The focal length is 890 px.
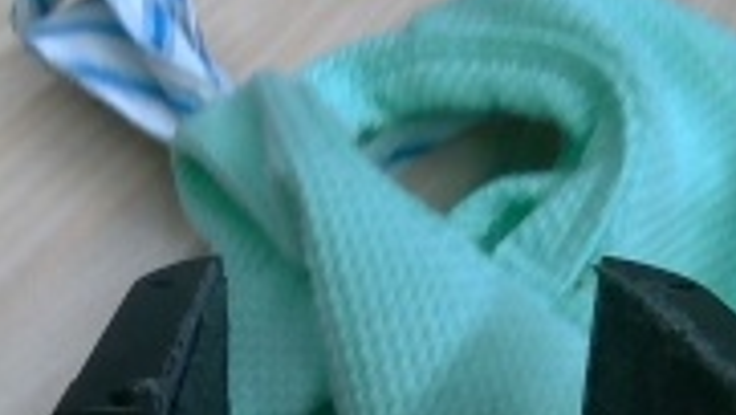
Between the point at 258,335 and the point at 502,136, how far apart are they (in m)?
0.08

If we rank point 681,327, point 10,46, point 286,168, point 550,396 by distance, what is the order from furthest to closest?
1. point 10,46
2. point 286,168
3. point 550,396
4. point 681,327

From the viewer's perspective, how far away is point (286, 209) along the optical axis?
154 millimetres

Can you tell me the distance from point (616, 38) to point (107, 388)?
0.14m

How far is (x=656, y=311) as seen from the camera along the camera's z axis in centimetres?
8.8

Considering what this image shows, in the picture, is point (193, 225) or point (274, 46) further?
point (274, 46)

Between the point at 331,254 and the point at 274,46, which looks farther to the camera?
the point at 274,46

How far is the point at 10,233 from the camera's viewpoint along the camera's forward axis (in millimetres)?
178

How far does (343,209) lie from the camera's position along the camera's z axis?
13.8cm

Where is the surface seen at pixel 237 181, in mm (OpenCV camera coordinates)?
(-24, -5, 164)

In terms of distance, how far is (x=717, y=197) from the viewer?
17.8 cm

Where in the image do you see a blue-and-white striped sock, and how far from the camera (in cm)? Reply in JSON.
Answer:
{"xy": [111, 30], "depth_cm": 19.5}

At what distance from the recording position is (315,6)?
23.4cm

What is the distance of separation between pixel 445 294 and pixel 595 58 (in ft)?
0.23

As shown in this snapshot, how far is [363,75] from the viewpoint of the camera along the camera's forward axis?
7.49 inches

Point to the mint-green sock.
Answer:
[530, 315]

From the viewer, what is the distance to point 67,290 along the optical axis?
0.568 feet

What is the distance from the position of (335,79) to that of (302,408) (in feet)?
0.24

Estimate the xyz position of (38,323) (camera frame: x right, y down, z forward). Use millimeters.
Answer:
(-64, 23, 168)
